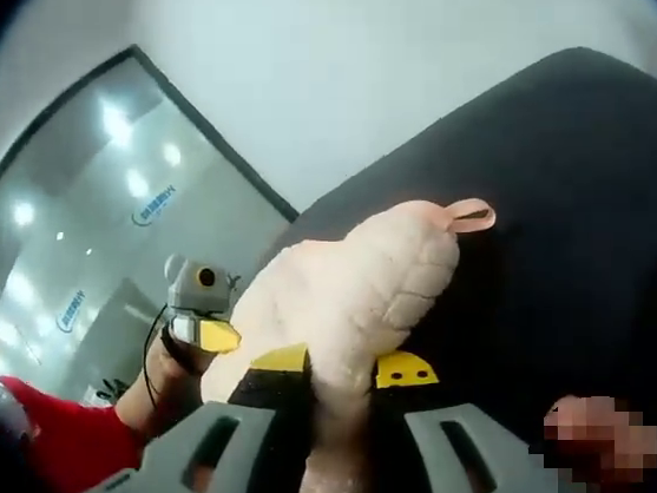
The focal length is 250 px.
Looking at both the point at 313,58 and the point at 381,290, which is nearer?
the point at 381,290

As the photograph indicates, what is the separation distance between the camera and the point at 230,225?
1090mm

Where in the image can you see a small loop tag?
(471, 217)

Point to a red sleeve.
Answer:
(52,445)

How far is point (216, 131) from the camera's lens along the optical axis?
1.063 meters

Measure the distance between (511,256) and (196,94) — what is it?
1.330m

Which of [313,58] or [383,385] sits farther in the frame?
[313,58]

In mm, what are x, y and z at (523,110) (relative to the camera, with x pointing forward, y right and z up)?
(210, 248, 172)

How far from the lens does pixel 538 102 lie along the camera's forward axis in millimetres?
188

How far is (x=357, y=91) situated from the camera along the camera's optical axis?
1.927ft

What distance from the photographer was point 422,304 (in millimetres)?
102

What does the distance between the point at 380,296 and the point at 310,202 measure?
1.038 m

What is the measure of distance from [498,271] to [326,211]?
22.76 inches

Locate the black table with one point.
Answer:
[583, 184]

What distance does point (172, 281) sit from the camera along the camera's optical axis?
275 millimetres

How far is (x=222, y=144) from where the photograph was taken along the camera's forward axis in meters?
1.084

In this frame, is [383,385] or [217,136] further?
[217,136]

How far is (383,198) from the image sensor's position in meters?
0.387

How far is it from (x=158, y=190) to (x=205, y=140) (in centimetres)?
35.0

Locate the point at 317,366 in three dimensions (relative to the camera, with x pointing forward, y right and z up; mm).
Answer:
(96, -5, -50)
